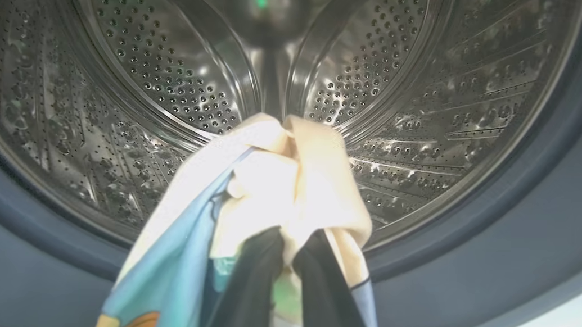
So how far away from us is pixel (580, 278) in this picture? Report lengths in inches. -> 5.0 inches.
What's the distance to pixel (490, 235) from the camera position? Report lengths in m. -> About 0.169 metres from the camera.
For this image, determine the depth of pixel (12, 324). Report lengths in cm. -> Depth: 11.6 centimetres.
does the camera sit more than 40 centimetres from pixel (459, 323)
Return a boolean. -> False
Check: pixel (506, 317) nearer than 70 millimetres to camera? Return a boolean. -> False
